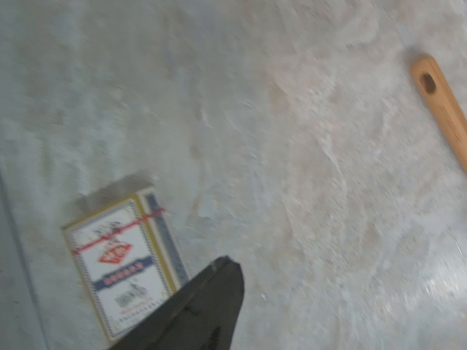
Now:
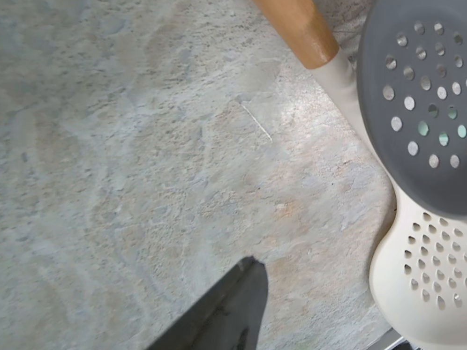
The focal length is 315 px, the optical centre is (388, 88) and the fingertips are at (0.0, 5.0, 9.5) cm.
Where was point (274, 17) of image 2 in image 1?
out of view
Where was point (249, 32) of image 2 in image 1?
[460, 190]
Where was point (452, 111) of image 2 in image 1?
out of view
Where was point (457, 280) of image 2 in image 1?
out of view
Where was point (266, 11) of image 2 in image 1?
out of view
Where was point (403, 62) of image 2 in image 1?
out of view
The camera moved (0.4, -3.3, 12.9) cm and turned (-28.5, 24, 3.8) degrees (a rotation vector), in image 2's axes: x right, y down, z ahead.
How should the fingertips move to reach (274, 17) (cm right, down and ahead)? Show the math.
Match in image 1: out of view, so can't triangulate
Depth by eye ≈ 11.5 cm
Right of the camera = (x - centre x) · depth / focal length = (274 - 388) · 11.5 / 315 = -4.2 cm
Down from the camera = (y - centre y) · depth / focal length = (17 - 88) · 11.5 / 315 = -2.6 cm
Offset = (right, down, depth) - fingertips = (-4.2, -2.6, 11.5) - (0.0, 5.0, 9.5) = (-4.2, -7.6, 2.0) cm
Between the fingers? no
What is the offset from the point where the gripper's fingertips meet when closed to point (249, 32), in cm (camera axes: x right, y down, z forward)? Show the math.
Match in image 1: (460, 190)
Lens distortion: small
Corrected for the turn = (460, 190) rotated by (28.5, -24, -3.8) degrees = (324, 27)
Shift in x = 324 - 249 = 75 px
Pixels from centre = 324 - 388 = -64 px
Depth = (focal length · move right - pixels from centre · move ahead) / shift = (315 · 0.4 - (-64) · 12.9) / 75 = (126 - (-825.6)) / 75 = 951.6 / 75 = 12.7 cm
Right of the camera = (x - centre x) · depth / focal length = (249 - 388) · 12.7 / 315 = -5.6 cm
Down from the camera = (y - centre y) · depth / focal length = (32 - 88) · 12.7 / 315 = -2.3 cm
Offset = (right, down, depth) - fingertips = (-5.6, -2.3, 12.7) - (0.0, 5.0, 9.5) = (-5.6, -7.3, 3.2) cm
Between the fingers? no
